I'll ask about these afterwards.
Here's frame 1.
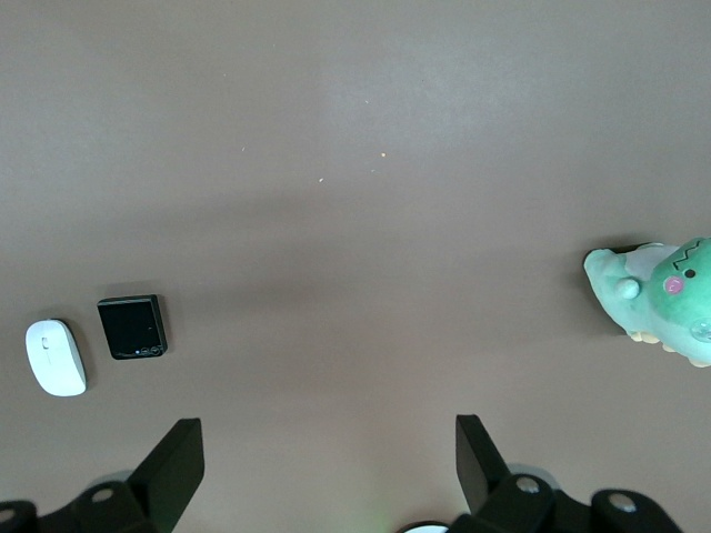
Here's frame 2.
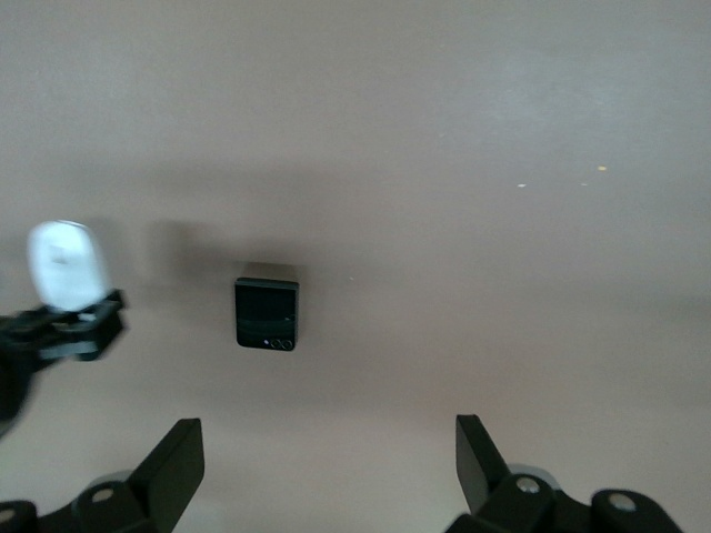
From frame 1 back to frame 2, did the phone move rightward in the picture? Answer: yes
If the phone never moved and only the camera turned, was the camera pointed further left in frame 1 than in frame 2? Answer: no
